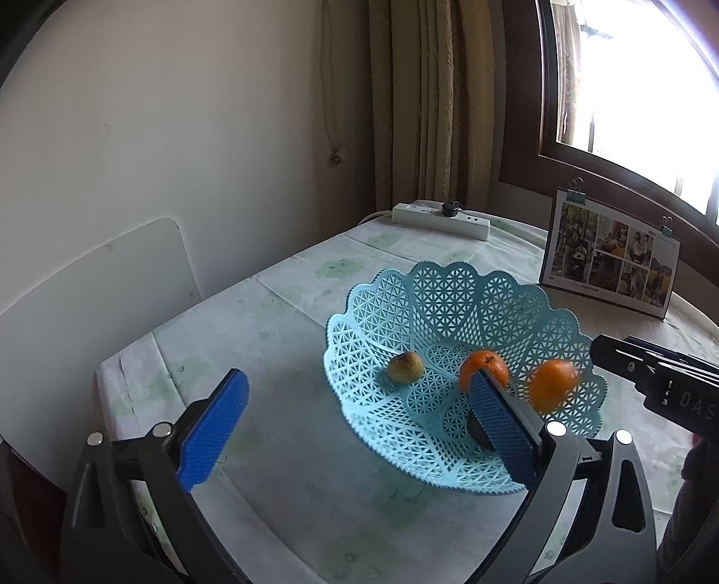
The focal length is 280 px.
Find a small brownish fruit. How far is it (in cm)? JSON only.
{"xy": [406, 367], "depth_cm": 20.1}
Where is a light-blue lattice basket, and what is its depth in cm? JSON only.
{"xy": [450, 292], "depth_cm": 26.4}
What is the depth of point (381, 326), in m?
0.24
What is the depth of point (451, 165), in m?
0.68
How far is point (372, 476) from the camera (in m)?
0.15
